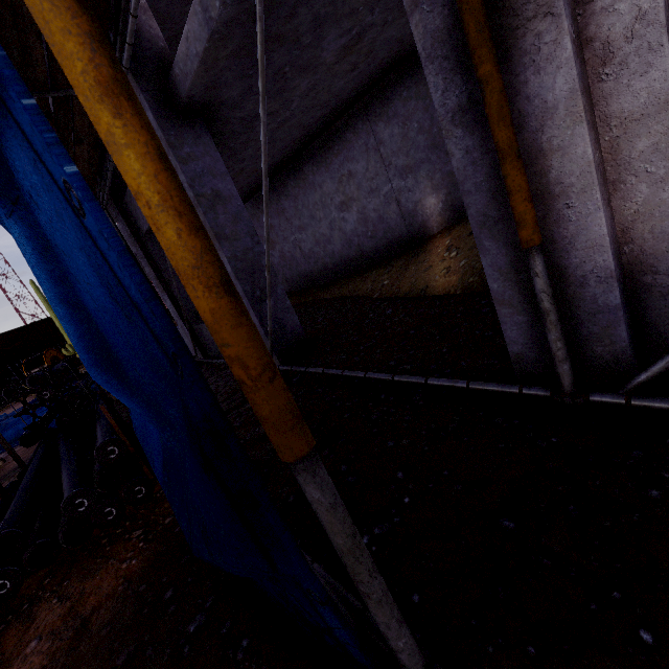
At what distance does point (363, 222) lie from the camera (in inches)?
315

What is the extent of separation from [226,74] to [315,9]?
1175mm

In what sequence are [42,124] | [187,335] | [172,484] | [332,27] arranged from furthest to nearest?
[187,335], [332,27], [172,484], [42,124]

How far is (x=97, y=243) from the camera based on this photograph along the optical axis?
2.32 feet

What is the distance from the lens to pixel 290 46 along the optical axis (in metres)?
3.86

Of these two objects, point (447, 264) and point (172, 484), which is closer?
point (172, 484)

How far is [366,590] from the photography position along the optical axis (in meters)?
0.89

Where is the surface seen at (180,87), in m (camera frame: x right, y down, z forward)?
(-1.79, -2.87, 3.89)

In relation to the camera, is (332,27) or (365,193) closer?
(332,27)

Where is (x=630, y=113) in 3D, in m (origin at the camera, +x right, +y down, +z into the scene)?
(1.24, -0.93, 1.40)

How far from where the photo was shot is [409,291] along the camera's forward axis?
18.6ft

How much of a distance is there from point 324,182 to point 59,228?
8148mm

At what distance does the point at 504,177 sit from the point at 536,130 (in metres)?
0.26

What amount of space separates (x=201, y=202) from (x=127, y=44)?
5.20 feet

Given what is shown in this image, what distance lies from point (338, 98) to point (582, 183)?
5786 mm

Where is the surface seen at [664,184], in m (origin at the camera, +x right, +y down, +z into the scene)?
(1.41, -0.64, 1.43)

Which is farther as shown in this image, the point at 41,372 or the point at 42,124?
the point at 41,372

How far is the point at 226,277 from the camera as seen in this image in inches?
26.8

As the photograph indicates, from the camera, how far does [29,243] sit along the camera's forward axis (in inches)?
44.8

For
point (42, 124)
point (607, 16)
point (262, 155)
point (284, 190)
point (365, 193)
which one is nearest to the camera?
point (42, 124)

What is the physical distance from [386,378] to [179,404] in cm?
215

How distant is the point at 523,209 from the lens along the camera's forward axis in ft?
5.04

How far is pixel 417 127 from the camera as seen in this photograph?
6023 millimetres
